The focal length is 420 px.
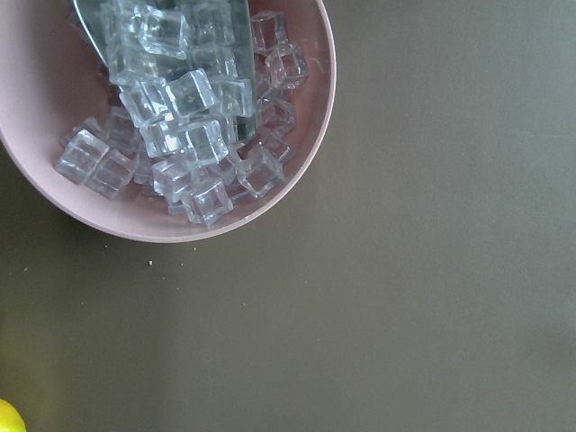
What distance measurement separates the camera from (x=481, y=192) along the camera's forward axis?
357mm

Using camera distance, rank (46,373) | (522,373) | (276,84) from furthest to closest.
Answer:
(522,373), (46,373), (276,84)

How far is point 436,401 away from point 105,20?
0.39 meters

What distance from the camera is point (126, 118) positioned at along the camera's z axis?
278mm

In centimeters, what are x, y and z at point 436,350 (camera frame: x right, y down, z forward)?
(12.9, 11.9, 36.5)

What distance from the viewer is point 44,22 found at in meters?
0.26

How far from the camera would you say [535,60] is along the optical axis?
0.35 metres

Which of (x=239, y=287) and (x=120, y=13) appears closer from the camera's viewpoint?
(x=120, y=13)

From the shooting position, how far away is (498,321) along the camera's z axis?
367 millimetres

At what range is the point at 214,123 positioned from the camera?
0.25 meters

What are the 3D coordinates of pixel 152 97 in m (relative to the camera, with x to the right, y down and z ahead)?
(-0.081, -0.070, 0.248)

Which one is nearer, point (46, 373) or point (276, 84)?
point (276, 84)

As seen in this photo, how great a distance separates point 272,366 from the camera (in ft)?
1.17

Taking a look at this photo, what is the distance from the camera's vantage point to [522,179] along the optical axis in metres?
0.36

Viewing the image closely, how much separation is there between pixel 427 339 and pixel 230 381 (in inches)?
6.86

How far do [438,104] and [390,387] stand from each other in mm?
247

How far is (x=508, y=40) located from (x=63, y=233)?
0.40 metres

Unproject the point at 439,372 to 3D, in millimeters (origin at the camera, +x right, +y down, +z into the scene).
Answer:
(133, 139, 367)

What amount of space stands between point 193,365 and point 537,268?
1.017 ft

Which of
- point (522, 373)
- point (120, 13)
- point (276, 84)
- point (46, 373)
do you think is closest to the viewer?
point (120, 13)

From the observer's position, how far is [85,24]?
0.790ft

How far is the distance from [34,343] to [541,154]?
45.4 centimetres

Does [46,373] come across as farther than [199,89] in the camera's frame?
Yes
